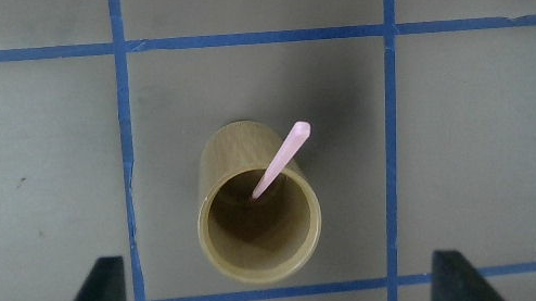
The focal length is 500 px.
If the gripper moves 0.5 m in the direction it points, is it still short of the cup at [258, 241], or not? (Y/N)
N

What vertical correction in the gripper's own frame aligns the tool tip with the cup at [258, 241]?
down by 0.088 m

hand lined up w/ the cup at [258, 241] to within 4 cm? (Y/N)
N

